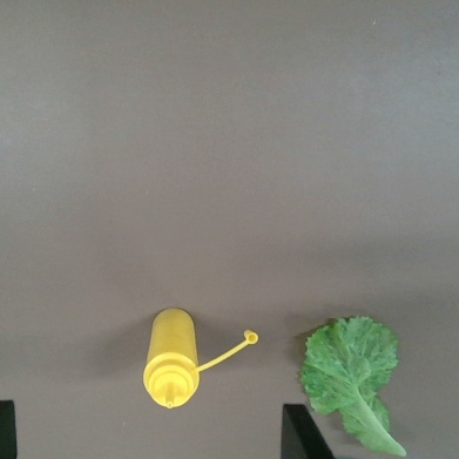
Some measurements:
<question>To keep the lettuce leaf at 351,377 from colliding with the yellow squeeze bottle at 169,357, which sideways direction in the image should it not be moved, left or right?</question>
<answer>left</answer>
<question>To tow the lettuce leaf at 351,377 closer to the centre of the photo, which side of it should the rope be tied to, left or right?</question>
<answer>left</answer>
